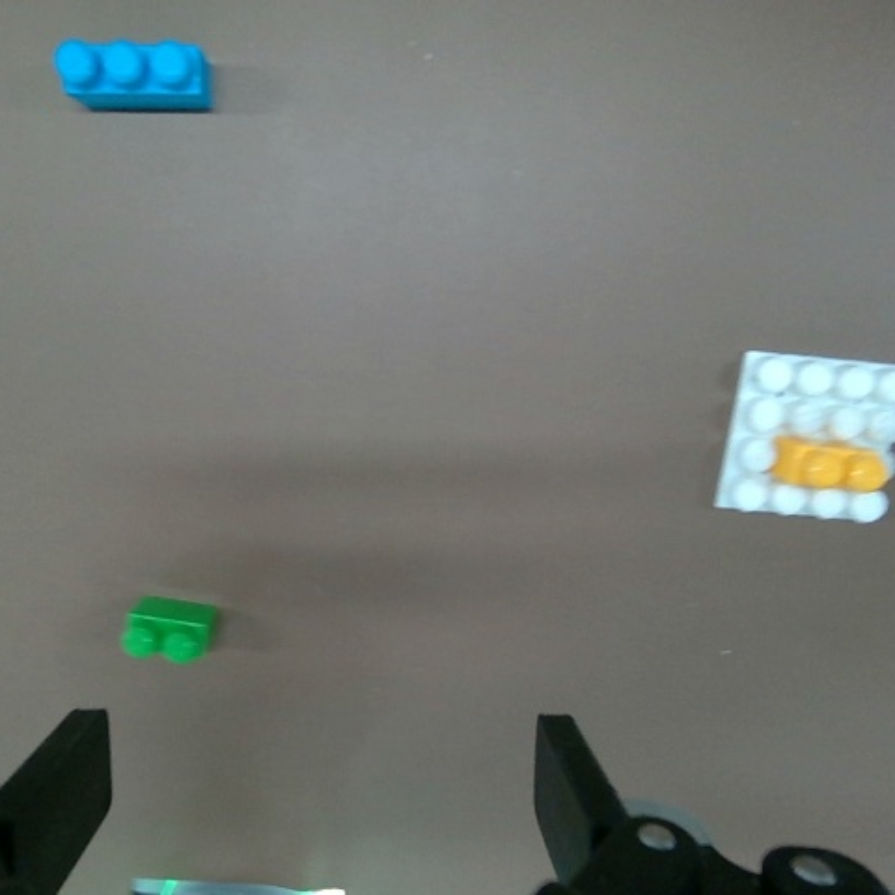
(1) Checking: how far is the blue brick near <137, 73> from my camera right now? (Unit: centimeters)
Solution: 48.1 centimeters
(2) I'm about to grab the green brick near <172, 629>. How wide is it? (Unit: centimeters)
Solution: 7.0 centimeters
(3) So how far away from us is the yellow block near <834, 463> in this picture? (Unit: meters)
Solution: 0.536 meters
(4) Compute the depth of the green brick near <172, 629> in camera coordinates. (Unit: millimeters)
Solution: 573 millimeters
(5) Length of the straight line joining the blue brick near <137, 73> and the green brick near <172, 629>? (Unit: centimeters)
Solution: 40.5 centimeters
